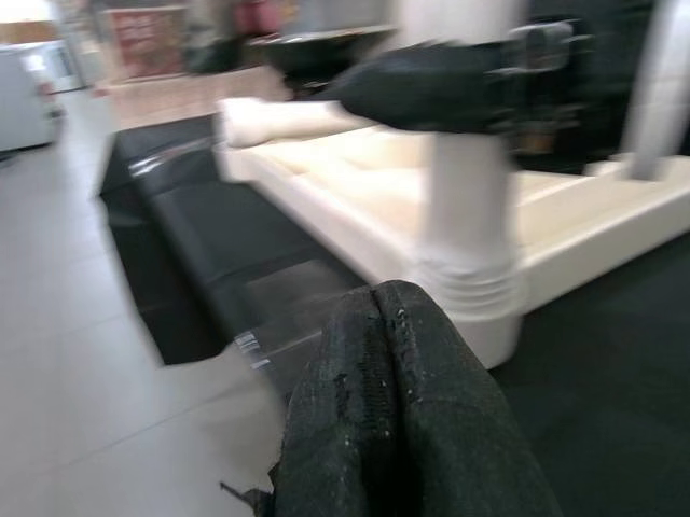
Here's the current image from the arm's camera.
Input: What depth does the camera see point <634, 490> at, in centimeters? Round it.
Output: That's 14 cm.
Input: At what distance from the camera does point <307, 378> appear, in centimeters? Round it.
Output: Estimated at 7 cm.
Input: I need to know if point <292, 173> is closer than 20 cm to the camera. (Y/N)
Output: N
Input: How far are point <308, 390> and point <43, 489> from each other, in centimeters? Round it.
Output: approx 103 cm
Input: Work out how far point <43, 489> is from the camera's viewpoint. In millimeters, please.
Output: About 825 mm from the camera.
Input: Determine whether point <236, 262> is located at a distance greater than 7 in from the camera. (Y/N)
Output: Y
